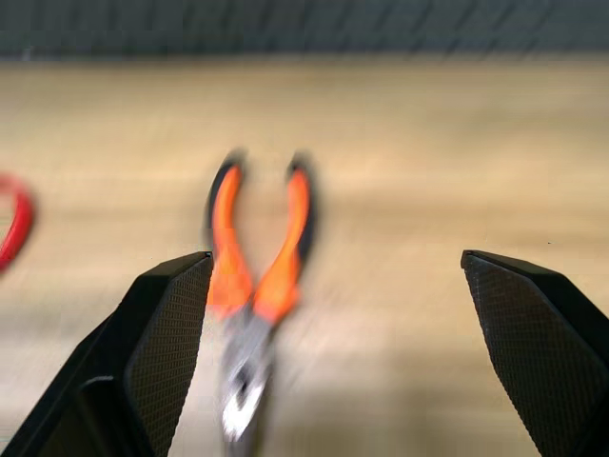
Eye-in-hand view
From the viewpoint of this photo, the spot at pixel column 21, row 216 is 206 millimetres away.
The spot at pixel column 274, row 141 appears at a camera distance of 228 millimetres.
Looking through the camera, the spot at pixel column 54, row 189 is about 218 millimetres away.
Out of the spot at pixel column 341, row 423 and the spot at pixel column 548, row 356, the one further from the camera is the spot at pixel column 341, row 423.
Of the two, the spot at pixel column 170, row 415 and the spot at pixel column 339, row 388, the farther is the spot at pixel column 339, row 388.
